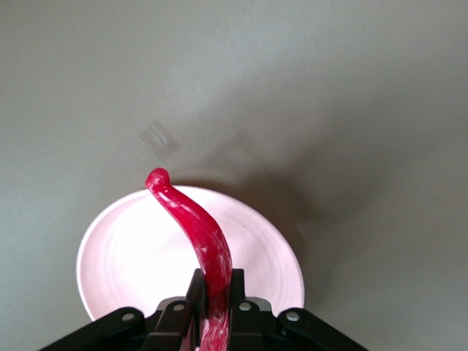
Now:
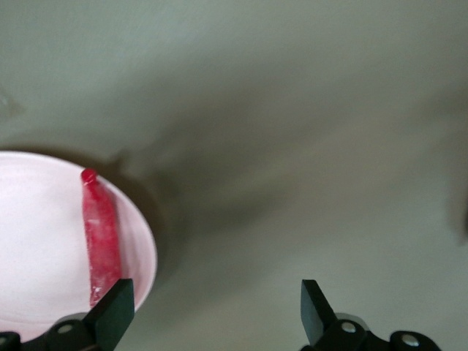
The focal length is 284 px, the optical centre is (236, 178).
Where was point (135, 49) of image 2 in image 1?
[279, 74]
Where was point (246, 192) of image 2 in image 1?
[404, 223]
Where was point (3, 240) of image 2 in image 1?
[158, 270]
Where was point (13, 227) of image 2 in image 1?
[166, 258]
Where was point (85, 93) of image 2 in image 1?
[230, 126]
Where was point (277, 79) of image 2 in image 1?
[447, 82]
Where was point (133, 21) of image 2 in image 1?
[277, 46]
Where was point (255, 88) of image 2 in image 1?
[417, 98]
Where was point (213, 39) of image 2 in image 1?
[364, 49]
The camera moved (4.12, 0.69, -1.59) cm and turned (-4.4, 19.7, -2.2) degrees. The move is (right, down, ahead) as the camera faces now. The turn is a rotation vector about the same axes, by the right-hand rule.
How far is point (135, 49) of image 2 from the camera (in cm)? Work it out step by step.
In image 1: (279, 74)
Lens distortion: small
With the camera's turn undone = (279, 74) rotated by (4.4, -19.7, 2.2) degrees = (185, 48)
Shift in x = 185 - 135 = 50 px
Pixels from centre = 185 - 236 = -51 px
Depth = (focal length · move right - pixels from centre · move ahead) / shift = (284 · 4.12 - (-51) · (-1.59)) / 50 = (1170.08 - 81.09) / 50 = 1088.99 / 50 = 21.8 cm
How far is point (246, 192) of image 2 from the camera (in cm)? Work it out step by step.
In image 1: (404, 223)
Lens distortion: small
With the camera's turn undone = (404, 223) rotated by (4.4, -19.7, 2.2) degrees = (289, 200)
Shift in x = 289 - 246 = 43 px
Pixels from centre = 289 - 236 = 53 px
Depth = (focal length · move right - pixels from centre · move ahead) / shift = (284 · 4.12 - 53 · (-1.59)) / 43 = (1170.08 - (-84.27)) / 43 = 1254.35 / 43 = 29.2 cm
